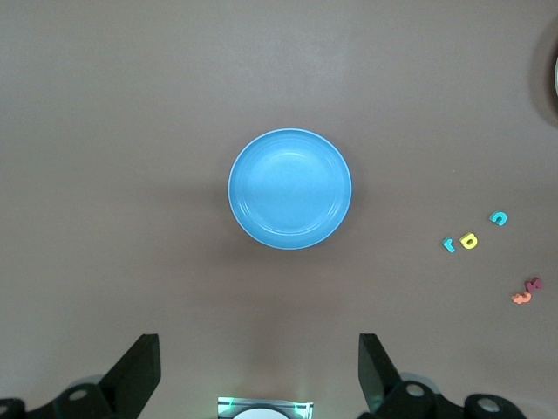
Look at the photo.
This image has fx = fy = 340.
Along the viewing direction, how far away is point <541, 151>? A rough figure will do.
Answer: 551 millimeters
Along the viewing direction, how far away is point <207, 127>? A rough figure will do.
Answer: 538 millimeters
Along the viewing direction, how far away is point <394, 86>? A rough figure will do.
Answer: 523 millimeters
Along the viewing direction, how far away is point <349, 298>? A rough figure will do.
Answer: 620 millimeters
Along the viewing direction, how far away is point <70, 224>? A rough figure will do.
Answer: 581 millimeters
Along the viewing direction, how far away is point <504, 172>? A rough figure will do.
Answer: 560 millimeters
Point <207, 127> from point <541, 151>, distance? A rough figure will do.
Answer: 547 millimeters
